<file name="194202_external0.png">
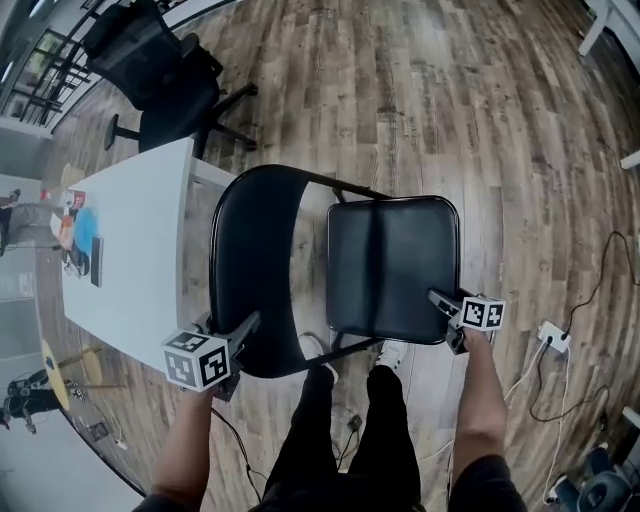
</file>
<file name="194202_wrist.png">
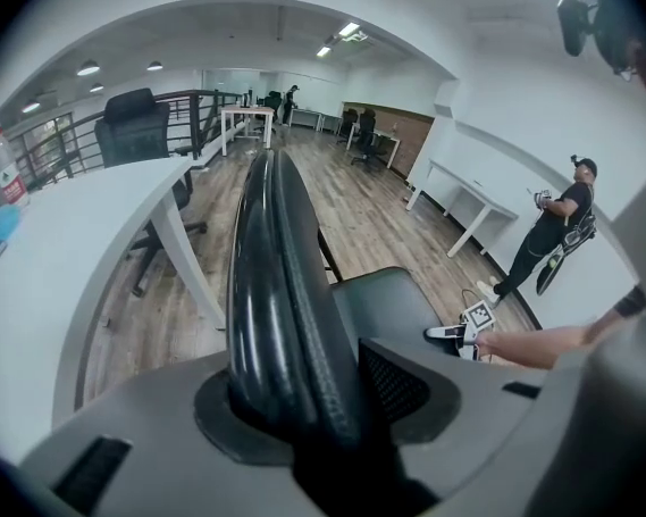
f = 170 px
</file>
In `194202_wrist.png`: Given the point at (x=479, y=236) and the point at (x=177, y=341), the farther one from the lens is the point at (x=479, y=236).
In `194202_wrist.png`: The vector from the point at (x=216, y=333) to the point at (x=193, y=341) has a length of 0.13 m.
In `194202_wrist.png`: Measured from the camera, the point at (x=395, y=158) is 3.52 m away.
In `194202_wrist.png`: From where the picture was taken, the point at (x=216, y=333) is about 0.77 m away.
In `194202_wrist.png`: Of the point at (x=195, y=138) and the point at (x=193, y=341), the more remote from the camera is the point at (x=195, y=138).
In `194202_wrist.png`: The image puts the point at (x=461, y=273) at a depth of 1.52 m.
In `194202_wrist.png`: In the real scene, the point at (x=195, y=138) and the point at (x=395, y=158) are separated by 3.97 m, point to point.
